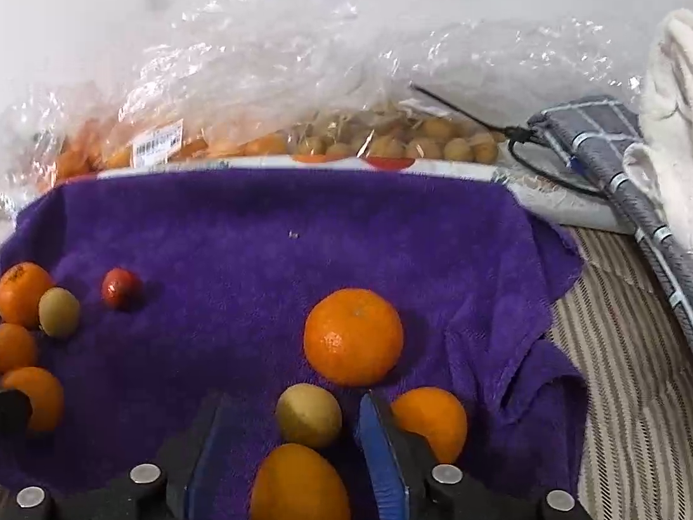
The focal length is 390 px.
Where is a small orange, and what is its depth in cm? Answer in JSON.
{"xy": [352, 342], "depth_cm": 14.2}
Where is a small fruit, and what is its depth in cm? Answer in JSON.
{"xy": [307, 411], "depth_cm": 13.3}
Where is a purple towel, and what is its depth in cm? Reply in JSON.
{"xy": [233, 253], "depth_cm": 22.5}
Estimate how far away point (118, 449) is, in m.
0.150
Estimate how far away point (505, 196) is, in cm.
17.9
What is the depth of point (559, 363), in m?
0.109
